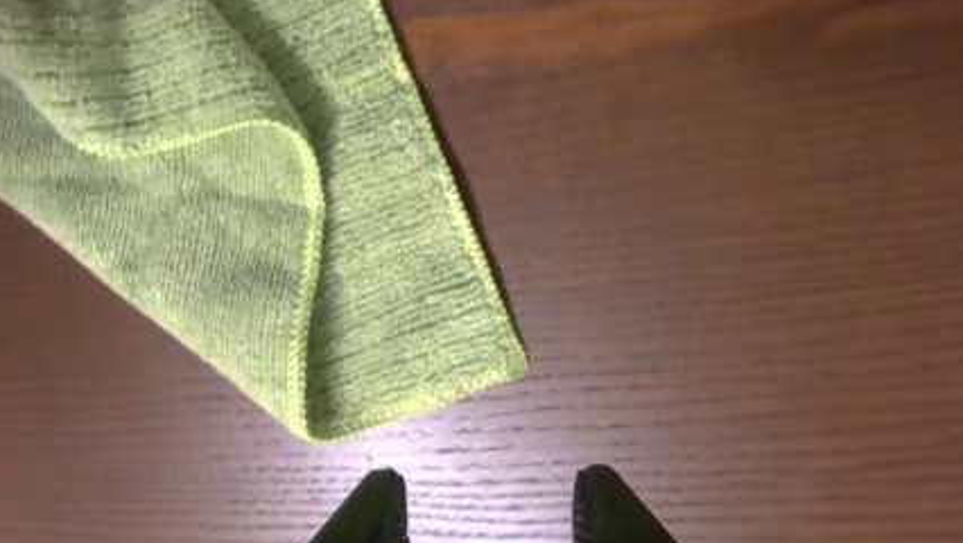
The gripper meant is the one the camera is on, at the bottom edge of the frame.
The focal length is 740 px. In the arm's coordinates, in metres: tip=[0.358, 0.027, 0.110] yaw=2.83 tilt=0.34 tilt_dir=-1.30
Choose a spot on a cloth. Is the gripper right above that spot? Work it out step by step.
Cloth: at (89, 10)
Where the gripper would land: (562, 313)
Gap right in the picture: about -0.142 m
Gap up in the picture: about 0.088 m
Picture right, in the arm's axes = (cos(yaw), sin(yaw)) = (cos(2.83), sin(2.83)) = (-0.952, 0.307)
Picture up, in the arm's axes = (-sin(yaw), cos(yaw)) = (-0.307, -0.952)
Move = gap right * picture right + gap up * picture up = -0.142 * (-0.952, 0.307) + 0.088 * (-0.307, -0.952) = (0.108, -0.127) m
Target = tip + move = (0.358, 0.027) + (0.108, -0.127) = (0.466, -0.100) m
Distance to move = sqrt(0.108^2 + (-0.127)^2) = 0.167 m
Lined up (within 0.02 m)? 0.167 >= 0.02, so no
